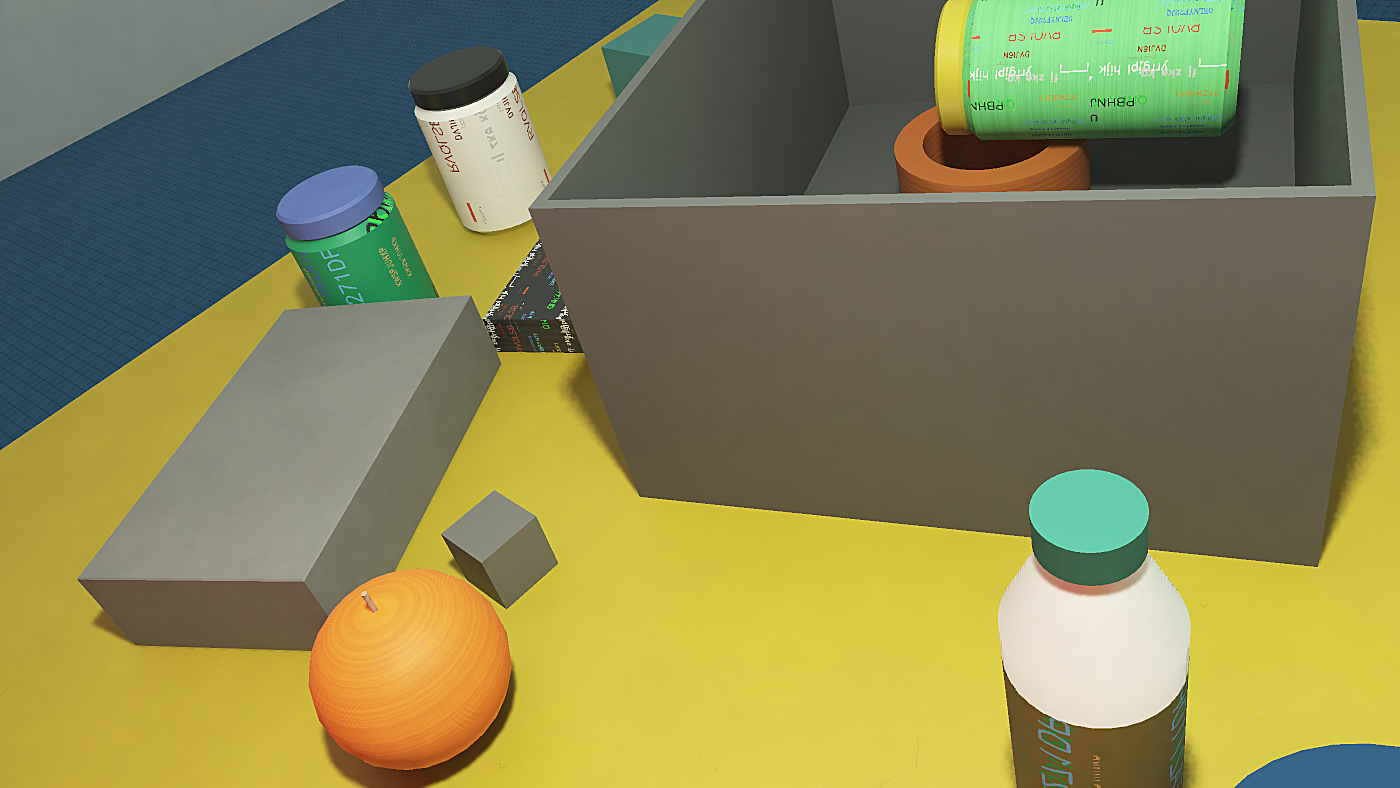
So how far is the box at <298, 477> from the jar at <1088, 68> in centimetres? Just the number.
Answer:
44
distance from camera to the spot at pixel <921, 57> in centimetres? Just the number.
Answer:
78
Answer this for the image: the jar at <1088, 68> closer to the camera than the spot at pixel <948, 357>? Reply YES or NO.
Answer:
NO.
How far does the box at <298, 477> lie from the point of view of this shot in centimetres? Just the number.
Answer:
56
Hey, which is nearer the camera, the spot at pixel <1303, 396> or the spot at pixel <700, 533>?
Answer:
spot at pixel <1303, 396>
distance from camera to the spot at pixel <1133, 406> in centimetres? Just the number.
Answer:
42
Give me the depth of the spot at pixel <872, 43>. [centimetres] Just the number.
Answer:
79
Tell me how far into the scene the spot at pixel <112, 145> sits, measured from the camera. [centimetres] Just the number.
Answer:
329
